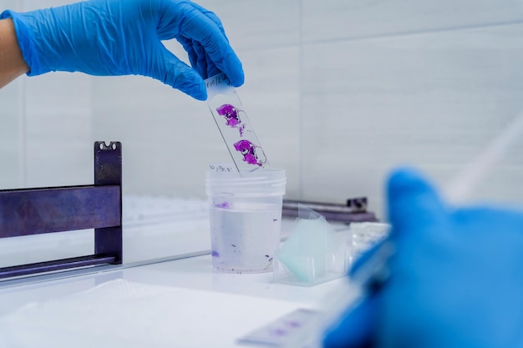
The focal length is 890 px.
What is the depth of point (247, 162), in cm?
56.5
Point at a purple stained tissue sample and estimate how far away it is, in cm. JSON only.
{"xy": [231, 117], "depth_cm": 56.8}
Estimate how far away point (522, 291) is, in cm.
32.7
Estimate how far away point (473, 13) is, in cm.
72.7
